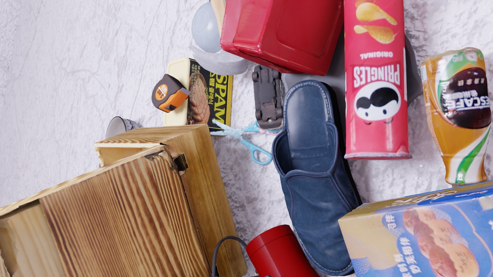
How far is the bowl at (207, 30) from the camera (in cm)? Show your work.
Endpoints: (204, 3), (214, 52)
Actual span ≈ 10.1 cm
Span in the image = √((214 − 204)² + (52 − 3)²) = 50 px
Focal length ≈ 350 px
Depth = focal length × actual span / span in the image = 350 × 10.1 / 50 = 70.7 cm
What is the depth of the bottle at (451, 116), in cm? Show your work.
Endpoints: (450, 50), (468, 184)
Actual span ≈ 14.4 cm
Span in the image = √((468 − 450)² + (184 − 50)²) = 135 px
Depth = focal length × actual span / span in the image = 350 × 14.4 / 135 = 37.3 cm
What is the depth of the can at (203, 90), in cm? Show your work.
Endpoints: (190, 58), (190, 124)
Actual span ≈ 12.5 cm
Span in the image = 124 − 58 = 66 px
Depth = focal length × actual span / span in the image = 350 × 12.5 / 66 = 66.3 cm
